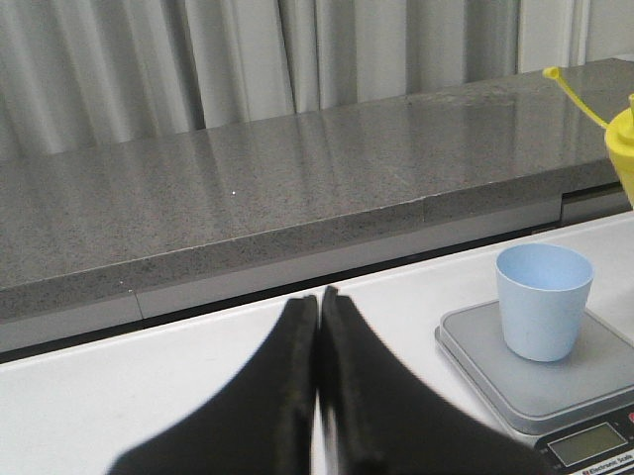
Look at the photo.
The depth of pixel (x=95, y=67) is 41 inches.
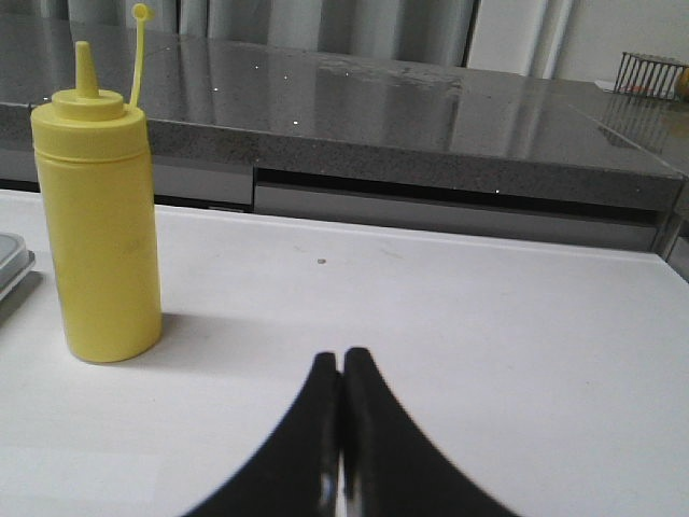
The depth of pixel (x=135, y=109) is 13 inches.
